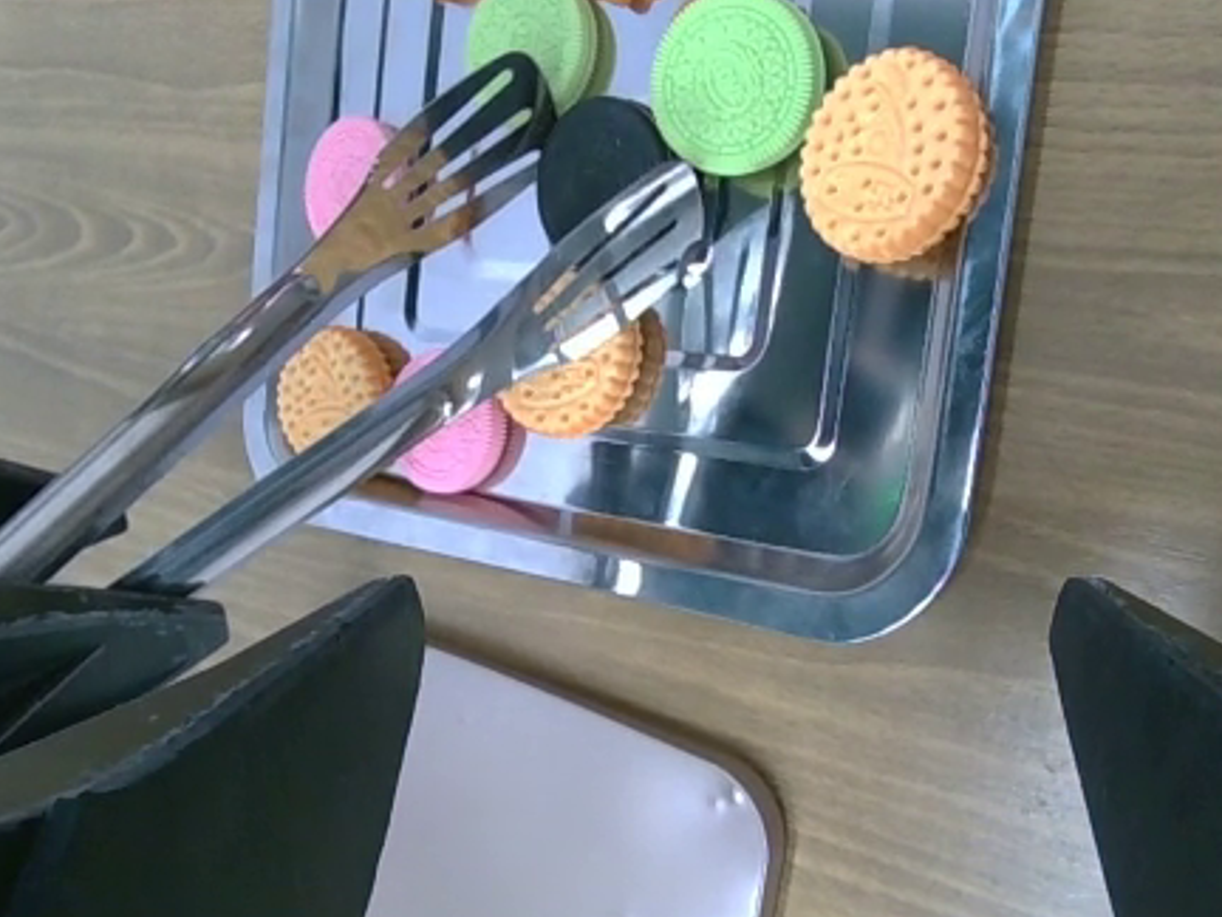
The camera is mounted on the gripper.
If someone at the camera is told to take the rightmost of the two, which do they pick, the pink cookie near 343,151 or the dotted orange cookie near 898,157?
the dotted orange cookie
Looking from the camera, should the label 'the dotted orange cookie near 898,157 is on the left of the pink cookie near 343,151' be rejected?
yes
